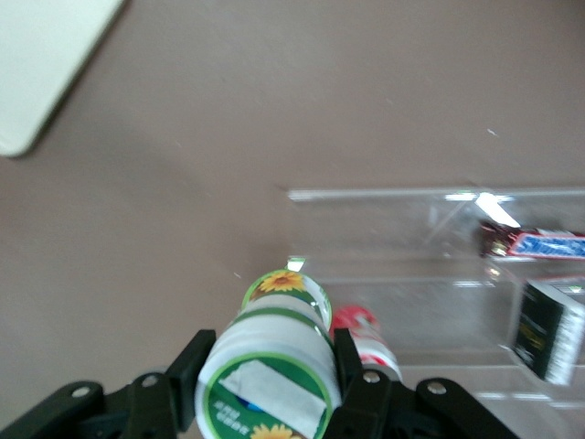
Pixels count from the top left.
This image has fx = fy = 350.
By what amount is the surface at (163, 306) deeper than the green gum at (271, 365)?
Approximately 33.5 cm.

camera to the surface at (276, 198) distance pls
Approximately 42.5 cm.

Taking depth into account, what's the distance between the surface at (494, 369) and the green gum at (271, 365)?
Approximately 44.8 cm.

